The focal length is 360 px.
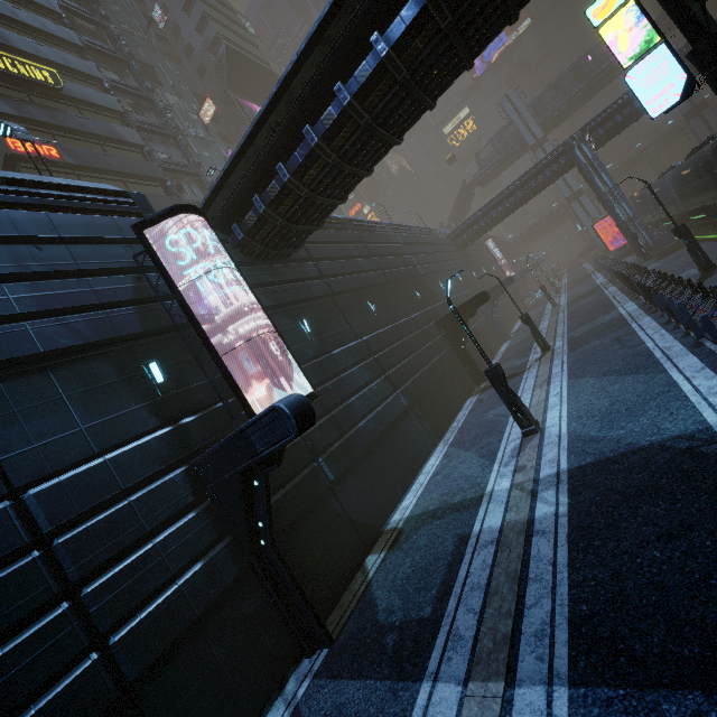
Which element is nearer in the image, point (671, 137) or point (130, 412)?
point (130, 412)

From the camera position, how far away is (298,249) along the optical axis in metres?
14.2

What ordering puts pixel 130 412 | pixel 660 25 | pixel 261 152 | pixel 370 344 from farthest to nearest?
pixel 660 25 > pixel 370 344 > pixel 261 152 > pixel 130 412

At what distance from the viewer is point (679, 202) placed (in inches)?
958

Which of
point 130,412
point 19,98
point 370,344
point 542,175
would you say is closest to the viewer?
point 130,412

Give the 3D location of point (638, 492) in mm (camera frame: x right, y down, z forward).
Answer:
(5132, 2458, 6582)

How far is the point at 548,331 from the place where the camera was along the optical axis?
25797mm

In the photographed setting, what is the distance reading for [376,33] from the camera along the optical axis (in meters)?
8.46

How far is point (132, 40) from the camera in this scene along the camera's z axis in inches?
1446

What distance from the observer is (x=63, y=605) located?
18.8ft

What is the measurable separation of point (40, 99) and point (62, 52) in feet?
19.4

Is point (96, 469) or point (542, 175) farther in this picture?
point (542, 175)

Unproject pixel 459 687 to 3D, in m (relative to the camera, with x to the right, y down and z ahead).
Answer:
(1.47, 4.76, 5.19)

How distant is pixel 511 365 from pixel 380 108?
17350 millimetres

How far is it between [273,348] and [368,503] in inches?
234

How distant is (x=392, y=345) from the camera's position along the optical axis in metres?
17.7

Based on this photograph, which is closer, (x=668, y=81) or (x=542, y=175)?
(x=668, y=81)

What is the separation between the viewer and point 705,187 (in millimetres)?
23234

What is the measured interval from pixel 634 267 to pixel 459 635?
24878mm

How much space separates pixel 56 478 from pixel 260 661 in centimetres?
541

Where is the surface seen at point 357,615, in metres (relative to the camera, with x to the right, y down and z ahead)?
(-0.01, 5.83, 8.12)

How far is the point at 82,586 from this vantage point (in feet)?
20.0

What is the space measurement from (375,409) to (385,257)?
12411 mm
